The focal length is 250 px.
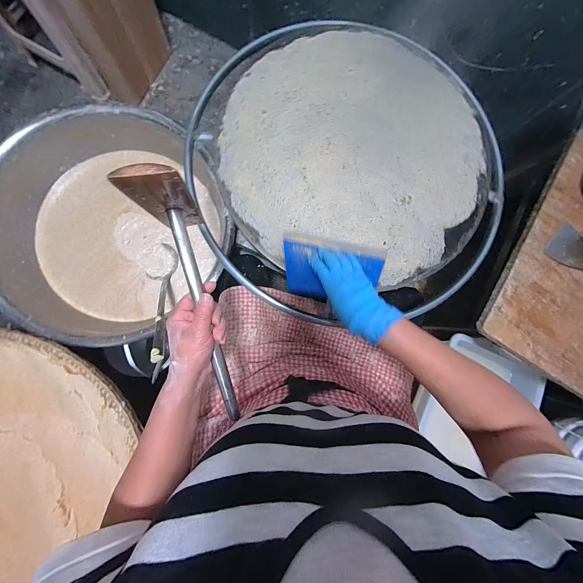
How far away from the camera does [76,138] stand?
26.93 inches

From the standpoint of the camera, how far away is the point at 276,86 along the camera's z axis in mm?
524

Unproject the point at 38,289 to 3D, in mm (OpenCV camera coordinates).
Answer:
(-660, -5, 659)

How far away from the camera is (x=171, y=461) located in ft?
1.00

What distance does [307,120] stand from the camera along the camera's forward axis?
1.719 feet

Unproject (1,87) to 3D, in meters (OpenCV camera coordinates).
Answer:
(-1.099, -0.775, 0.959)

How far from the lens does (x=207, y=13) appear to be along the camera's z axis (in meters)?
1.05

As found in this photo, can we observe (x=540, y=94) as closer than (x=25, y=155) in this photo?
No

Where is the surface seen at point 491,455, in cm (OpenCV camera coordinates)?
(24.1, 19.7, 30.4)

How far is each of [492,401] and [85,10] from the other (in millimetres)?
1342

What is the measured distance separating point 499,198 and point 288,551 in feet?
2.47

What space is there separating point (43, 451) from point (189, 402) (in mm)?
552

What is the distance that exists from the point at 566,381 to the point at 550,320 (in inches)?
5.22

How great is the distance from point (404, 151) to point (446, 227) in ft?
0.61

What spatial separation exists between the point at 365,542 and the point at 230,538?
0.10 meters

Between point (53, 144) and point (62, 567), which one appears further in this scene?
point (53, 144)

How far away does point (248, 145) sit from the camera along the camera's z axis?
19.84 inches

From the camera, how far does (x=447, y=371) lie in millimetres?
323

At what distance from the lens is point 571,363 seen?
542 millimetres

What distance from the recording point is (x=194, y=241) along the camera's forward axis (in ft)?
2.43

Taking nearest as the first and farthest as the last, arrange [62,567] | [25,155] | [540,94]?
[62,567]
[25,155]
[540,94]

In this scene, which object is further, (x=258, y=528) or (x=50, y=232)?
(x=50, y=232)

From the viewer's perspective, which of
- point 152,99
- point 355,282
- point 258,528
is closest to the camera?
point 258,528
